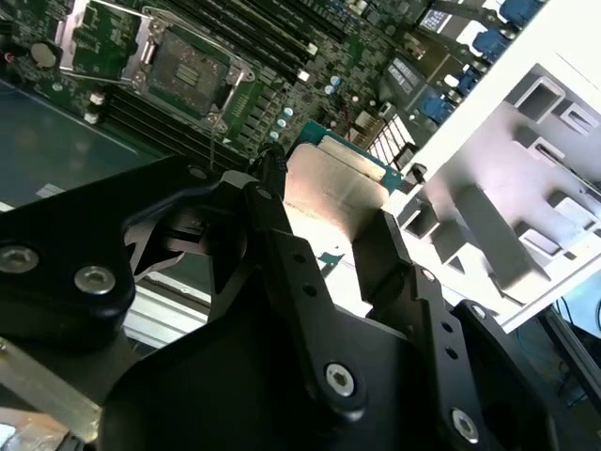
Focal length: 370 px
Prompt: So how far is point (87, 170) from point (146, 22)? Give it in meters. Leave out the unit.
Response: 0.130

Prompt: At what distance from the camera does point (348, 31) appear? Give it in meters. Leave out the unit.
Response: 0.304

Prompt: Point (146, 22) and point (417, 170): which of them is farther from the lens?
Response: point (146, 22)

